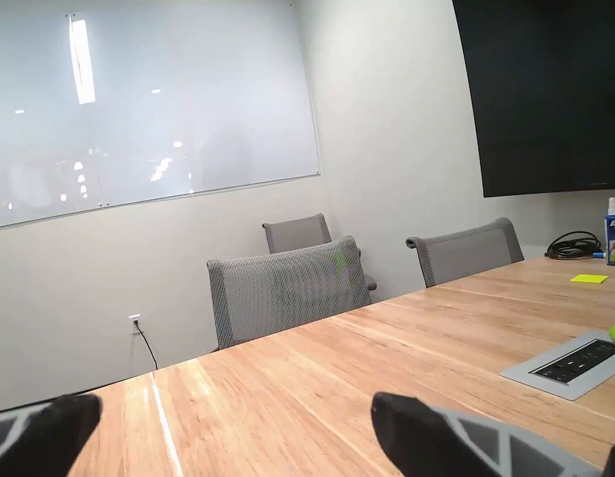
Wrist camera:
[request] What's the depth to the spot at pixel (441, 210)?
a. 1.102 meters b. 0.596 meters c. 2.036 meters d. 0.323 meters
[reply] c.
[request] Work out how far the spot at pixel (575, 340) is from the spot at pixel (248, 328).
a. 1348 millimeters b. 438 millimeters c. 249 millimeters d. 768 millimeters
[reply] d.
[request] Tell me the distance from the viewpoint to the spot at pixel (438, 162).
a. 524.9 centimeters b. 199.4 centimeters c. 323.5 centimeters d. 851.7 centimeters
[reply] b.
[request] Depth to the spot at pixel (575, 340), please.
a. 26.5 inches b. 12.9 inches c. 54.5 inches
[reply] a.
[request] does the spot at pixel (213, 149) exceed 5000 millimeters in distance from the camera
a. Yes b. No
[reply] b.
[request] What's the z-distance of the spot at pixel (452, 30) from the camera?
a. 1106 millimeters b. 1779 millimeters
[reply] b.
